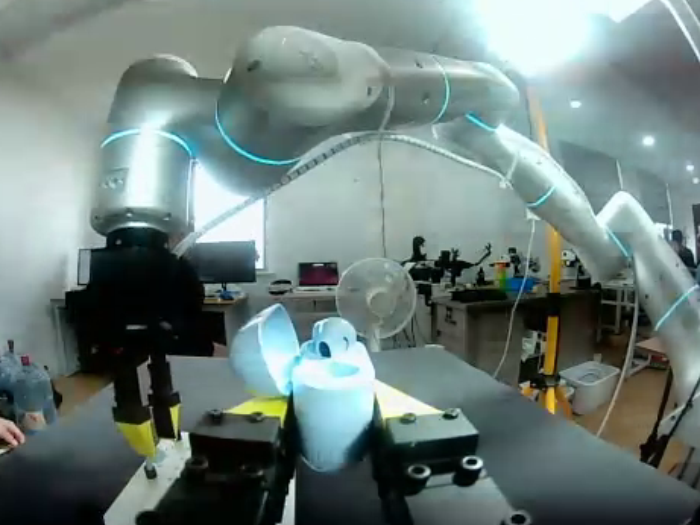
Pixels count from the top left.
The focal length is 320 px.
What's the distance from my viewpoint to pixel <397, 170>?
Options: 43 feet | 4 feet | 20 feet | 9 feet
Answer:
9 feet
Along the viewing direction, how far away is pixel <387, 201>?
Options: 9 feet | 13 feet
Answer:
9 feet
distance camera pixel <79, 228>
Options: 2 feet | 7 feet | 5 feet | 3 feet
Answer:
7 feet
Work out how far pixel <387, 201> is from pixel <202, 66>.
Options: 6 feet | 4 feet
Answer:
6 feet
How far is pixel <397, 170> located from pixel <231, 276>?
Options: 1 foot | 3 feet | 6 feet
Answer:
6 feet
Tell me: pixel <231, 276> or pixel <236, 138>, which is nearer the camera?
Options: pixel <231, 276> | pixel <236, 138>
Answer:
pixel <236, 138>
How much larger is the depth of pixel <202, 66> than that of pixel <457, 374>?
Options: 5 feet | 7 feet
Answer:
5 feet
